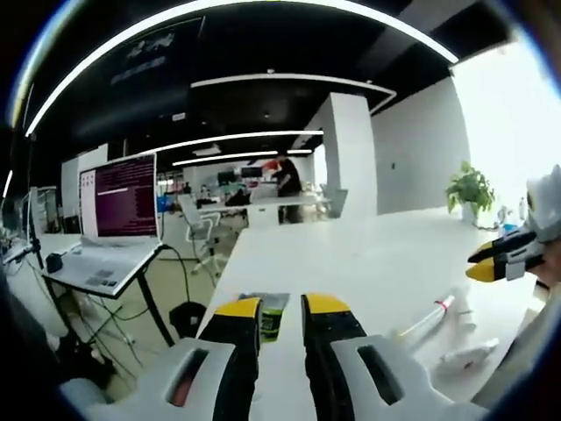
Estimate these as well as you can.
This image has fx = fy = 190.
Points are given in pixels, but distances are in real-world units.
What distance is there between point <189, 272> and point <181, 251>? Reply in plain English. A string stretched from point <189, 272> to point <181, 251> would measure 1.3 feet.
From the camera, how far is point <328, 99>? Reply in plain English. From where the picture was taken, point <328, 99> is about 9.6 feet away.
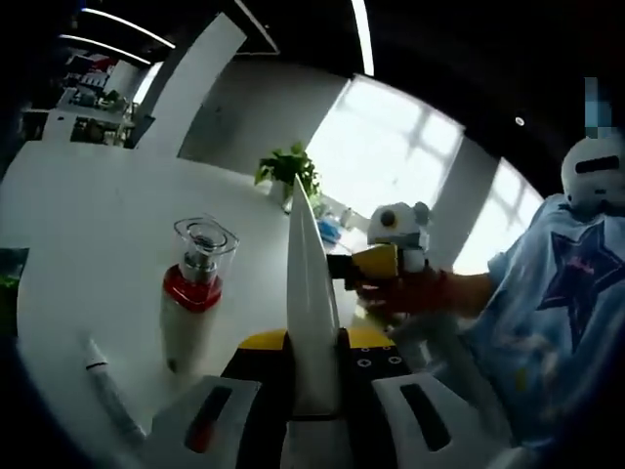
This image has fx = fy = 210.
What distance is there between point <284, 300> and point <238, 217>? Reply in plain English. A string stretched from point <284, 300> to point <238, 217> would measure 1.3 feet.
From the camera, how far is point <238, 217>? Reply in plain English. From where the picture was taken, point <238, 217> is about 2.2 feet away.
